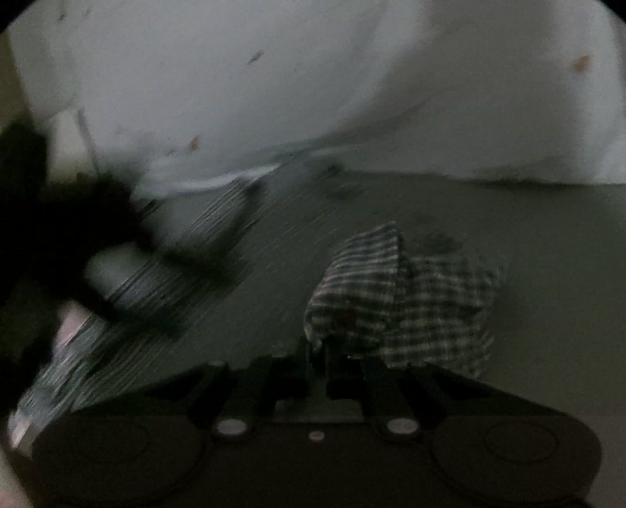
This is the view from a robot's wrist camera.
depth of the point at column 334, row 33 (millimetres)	342
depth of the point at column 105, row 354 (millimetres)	281
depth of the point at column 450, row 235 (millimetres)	296
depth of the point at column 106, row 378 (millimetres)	245
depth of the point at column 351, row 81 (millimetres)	397
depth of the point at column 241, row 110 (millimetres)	530
